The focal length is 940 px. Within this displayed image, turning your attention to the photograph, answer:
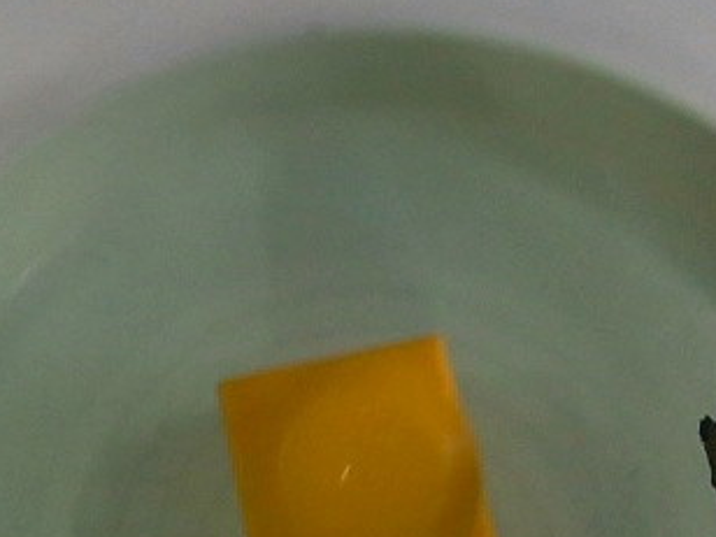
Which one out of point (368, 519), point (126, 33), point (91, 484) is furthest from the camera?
point (126, 33)

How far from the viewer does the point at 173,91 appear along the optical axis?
15.8cm

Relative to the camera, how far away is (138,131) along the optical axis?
159 mm

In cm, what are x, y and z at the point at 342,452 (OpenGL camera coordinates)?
(-0.2, -2.2, -11.6)

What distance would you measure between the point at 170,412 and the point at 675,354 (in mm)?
84

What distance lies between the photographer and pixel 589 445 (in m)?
0.157

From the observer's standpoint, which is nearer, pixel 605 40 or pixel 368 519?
pixel 368 519

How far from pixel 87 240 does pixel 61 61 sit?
4.1 centimetres

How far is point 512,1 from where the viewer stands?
0.610 ft

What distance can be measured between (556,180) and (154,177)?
7.0cm

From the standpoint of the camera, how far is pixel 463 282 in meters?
0.163

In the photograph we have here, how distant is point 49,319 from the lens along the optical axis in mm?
155

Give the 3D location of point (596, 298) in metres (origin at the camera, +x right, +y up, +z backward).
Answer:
(0.039, -0.005, -0.164)

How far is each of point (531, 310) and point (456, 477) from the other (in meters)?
0.053

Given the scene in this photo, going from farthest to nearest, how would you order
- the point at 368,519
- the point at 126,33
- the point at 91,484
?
1. the point at 126,33
2. the point at 91,484
3. the point at 368,519

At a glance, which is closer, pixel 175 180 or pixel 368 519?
pixel 368 519

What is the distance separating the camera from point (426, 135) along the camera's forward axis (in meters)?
0.167

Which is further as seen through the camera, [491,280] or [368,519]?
[491,280]

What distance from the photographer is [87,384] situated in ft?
0.505

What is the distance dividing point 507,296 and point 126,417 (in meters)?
0.067

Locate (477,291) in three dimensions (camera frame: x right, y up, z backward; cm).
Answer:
(2.0, -0.4, -16.3)

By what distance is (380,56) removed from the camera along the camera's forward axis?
161 millimetres
